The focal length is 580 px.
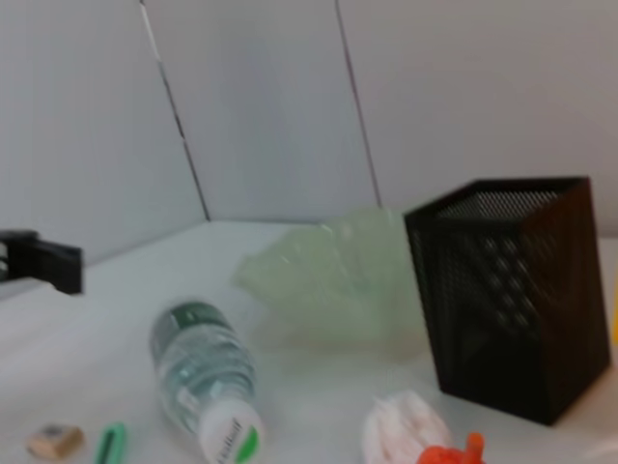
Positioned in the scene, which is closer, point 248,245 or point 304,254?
point 304,254

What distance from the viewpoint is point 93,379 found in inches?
19.28

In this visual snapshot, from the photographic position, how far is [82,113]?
2.879 feet

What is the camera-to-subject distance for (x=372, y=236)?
580 millimetres

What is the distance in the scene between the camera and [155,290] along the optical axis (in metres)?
0.69

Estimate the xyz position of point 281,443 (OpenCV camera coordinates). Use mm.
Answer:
(-20, 121, 340)

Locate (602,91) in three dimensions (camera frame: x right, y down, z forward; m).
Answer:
(0.240, -0.119, 0.496)

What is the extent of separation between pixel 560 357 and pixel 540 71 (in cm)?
31.9

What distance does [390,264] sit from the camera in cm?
55.6

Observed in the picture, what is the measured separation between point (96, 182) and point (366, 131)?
1.465 ft

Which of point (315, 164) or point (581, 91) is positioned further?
point (315, 164)

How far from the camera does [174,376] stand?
341 mm

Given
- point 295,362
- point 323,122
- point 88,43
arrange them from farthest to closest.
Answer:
point 88,43 > point 323,122 > point 295,362

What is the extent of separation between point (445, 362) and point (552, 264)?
0.09 metres

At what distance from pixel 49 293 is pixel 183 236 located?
219mm

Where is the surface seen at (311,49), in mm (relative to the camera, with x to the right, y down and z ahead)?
(-5, -223, 712)

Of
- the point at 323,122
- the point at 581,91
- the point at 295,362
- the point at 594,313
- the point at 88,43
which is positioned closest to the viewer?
the point at 594,313

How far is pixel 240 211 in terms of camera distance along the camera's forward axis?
3.120 ft

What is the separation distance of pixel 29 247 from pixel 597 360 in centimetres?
32.2

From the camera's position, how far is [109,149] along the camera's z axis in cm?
90.8

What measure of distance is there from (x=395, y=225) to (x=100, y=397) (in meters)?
0.30

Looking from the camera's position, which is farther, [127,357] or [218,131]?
[218,131]

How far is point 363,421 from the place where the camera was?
1.115 ft
